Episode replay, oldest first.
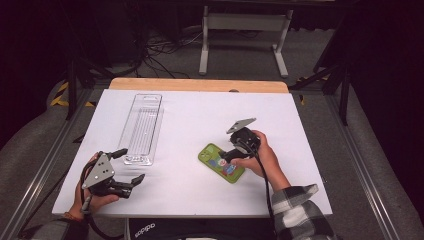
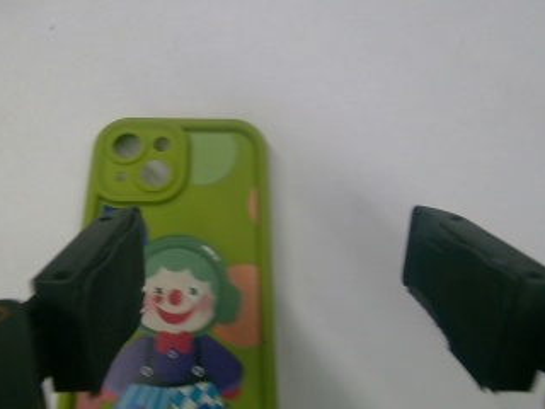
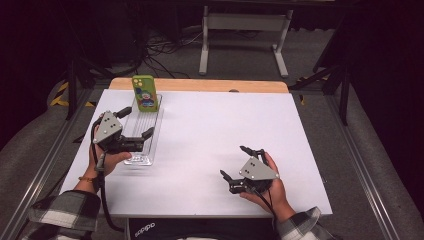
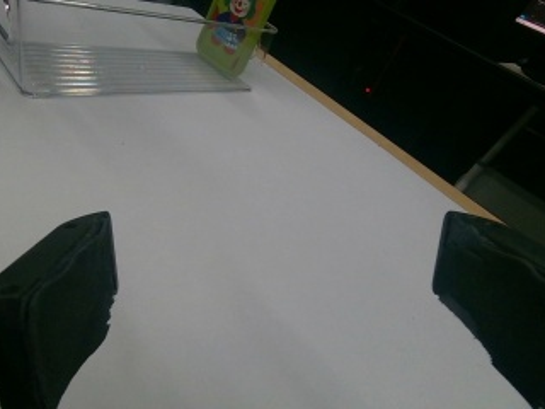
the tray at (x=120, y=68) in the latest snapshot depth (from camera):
13.8 inches
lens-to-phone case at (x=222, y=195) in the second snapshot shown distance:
6.1 inches
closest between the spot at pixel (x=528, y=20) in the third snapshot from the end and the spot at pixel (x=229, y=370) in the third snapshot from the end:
the spot at pixel (x=229, y=370) in the third snapshot from the end
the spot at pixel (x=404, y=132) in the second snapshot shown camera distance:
7.6 inches
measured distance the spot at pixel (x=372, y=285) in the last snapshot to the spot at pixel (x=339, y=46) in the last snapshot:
55.6 inches
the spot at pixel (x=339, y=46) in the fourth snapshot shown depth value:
58.6 inches
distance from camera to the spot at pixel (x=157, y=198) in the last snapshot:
9.5 inches
